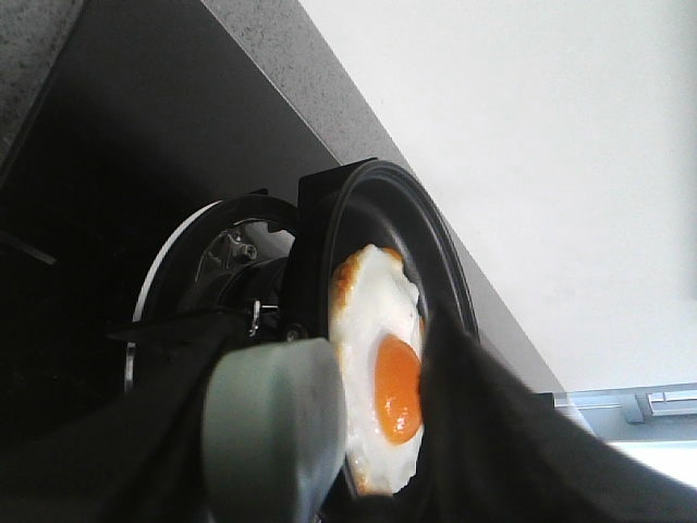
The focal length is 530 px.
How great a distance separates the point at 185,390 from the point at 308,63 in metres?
0.344

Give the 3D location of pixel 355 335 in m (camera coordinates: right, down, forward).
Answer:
(0.002, 0.038, 0.208)

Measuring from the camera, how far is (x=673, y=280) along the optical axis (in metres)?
0.714

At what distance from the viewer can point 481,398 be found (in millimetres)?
91

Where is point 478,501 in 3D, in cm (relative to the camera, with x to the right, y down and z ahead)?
(2.1, 4.4, 8.9)

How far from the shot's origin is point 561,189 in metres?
0.565

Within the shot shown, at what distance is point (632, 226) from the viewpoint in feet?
2.010

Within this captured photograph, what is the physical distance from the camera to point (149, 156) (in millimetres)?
235

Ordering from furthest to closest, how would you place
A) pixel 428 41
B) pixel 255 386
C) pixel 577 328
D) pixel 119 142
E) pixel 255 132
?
pixel 577 328 → pixel 428 41 → pixel 255 132 → pixel 119 142 → pixel 255 386

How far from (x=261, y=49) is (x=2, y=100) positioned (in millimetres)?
185

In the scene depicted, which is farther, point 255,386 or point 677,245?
point 677,245

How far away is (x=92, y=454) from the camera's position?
0.067 meters

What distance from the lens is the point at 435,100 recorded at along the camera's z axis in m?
0.470

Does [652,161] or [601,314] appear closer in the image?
[652,161]

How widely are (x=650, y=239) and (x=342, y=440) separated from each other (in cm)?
62.2

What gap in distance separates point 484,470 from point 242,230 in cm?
19.1

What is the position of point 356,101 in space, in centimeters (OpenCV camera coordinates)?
(0.6, -11.6, 45.7)

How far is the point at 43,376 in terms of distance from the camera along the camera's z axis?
0.572 ft

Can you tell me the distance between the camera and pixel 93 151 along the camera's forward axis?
0.687 ft

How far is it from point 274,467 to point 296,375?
17mm

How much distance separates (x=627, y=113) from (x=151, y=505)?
49.7 cm

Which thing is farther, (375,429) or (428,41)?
(428,41)

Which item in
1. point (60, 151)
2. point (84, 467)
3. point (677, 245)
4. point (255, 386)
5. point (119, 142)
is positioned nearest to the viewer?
point (84, 467)
